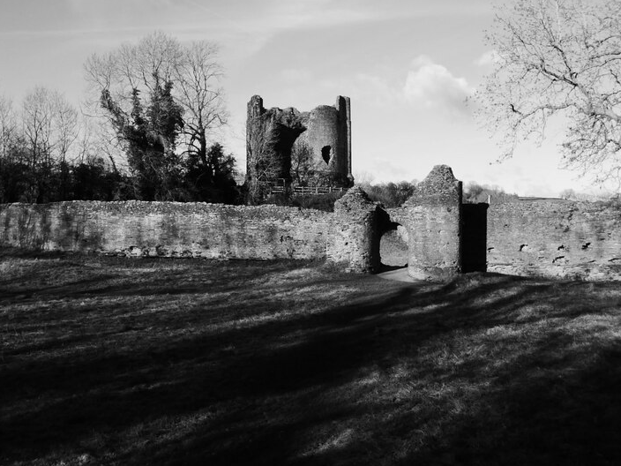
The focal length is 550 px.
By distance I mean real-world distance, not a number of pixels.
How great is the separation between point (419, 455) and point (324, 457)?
91cm

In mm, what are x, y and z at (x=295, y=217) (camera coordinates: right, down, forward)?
(-533, -602, 20960)

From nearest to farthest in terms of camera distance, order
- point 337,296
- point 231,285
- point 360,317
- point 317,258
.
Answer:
point 360,317 → point 337,296 → point 231,285 → point 317,258

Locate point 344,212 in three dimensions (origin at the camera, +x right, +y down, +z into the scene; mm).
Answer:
(1120, -680, 17687)

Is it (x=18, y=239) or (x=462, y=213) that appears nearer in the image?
(x=462, y=213)

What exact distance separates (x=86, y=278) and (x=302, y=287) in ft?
21.8

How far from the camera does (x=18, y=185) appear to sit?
32.3 meters

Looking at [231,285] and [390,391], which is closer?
[390,391]

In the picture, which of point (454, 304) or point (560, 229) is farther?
point (560, 229)

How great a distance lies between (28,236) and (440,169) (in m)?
17.4

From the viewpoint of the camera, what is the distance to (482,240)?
17469 mm

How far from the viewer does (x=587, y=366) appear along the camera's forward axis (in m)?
7.36

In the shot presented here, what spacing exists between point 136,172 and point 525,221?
20.8 meters

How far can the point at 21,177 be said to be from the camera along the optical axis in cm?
3282

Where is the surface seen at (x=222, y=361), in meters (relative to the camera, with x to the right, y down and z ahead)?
(-1.35, 1.99, 8.72)

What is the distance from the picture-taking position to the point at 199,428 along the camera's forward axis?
6356mm

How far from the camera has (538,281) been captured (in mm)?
15065

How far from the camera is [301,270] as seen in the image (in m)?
18.3

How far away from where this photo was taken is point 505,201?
56.1 ft

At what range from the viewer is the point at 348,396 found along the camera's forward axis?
707 cm

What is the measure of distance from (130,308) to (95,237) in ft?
34.7

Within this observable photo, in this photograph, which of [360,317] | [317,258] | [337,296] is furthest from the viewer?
[317,258]

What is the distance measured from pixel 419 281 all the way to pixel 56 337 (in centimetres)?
909
